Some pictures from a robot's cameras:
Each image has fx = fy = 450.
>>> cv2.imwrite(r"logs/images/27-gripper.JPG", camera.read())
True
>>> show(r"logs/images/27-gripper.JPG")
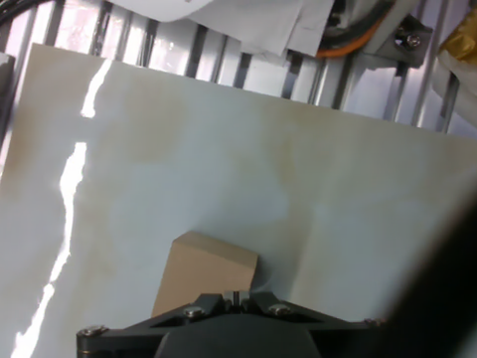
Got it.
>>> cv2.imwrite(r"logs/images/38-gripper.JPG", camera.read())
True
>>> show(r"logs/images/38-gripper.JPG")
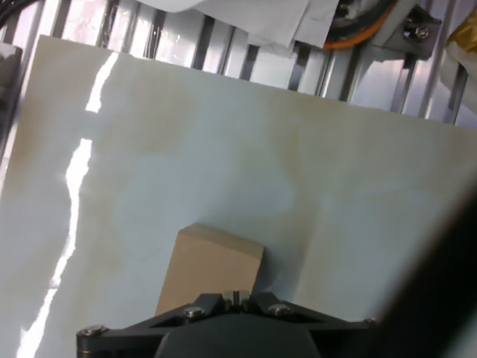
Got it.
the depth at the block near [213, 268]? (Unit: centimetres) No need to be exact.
29cm.
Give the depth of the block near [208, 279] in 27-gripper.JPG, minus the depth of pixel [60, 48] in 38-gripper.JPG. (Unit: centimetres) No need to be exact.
-7cm.
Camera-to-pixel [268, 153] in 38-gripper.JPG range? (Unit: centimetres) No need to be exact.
35cm.
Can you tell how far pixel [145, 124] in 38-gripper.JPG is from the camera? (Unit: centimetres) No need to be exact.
36cm.
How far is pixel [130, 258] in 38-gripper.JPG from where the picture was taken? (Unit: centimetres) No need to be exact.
36cm.
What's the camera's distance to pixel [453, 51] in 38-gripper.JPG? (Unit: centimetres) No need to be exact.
33cm.
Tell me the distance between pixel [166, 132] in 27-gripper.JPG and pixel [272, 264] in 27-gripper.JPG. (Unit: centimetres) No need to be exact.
14cm.
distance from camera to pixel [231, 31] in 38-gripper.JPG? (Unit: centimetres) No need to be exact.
36cm.
